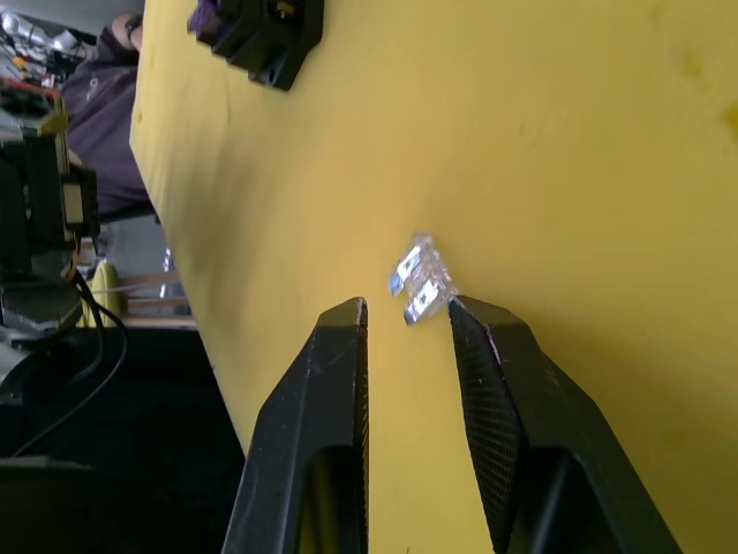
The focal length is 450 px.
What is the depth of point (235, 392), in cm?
23.7
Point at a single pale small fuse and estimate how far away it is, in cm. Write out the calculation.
Position in the image: (415, 284)
Opposite edges: (406, 255), (435, 312)
Size in the image = √((435 − 406)² + (312 − 255)²) = 64 px
Actual size ≈ 1.8 cm
Distance = focal length × actual size ÷ size in the image = 450 × 1.8 ÷ 64 = 12.7 cm
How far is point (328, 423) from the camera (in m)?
0.061
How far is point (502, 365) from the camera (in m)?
0.069
